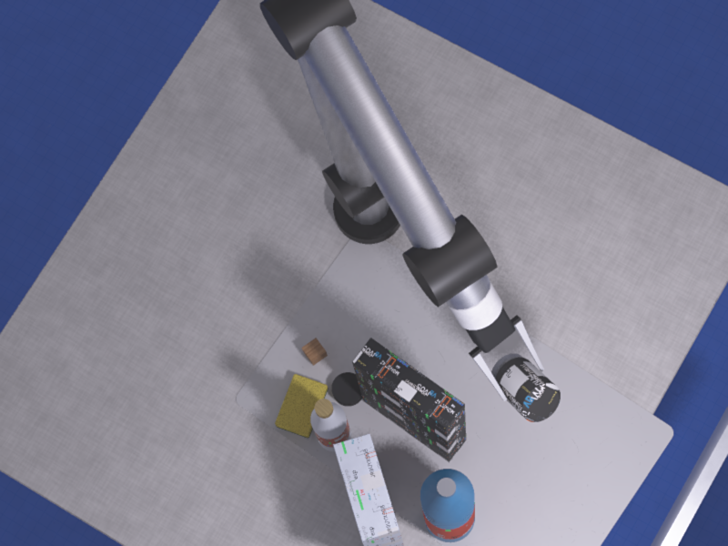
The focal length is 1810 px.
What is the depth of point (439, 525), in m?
2.96
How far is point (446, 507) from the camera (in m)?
2.89
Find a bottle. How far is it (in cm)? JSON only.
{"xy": [448, 505], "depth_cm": 288.3}
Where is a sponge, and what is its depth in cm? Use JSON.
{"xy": [300, 405], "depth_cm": 319.9}
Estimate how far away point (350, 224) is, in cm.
327.6
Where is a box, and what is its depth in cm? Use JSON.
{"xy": [368, 492], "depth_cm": 295.4}
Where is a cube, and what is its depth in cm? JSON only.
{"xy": [314, 351], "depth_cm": 321.7}
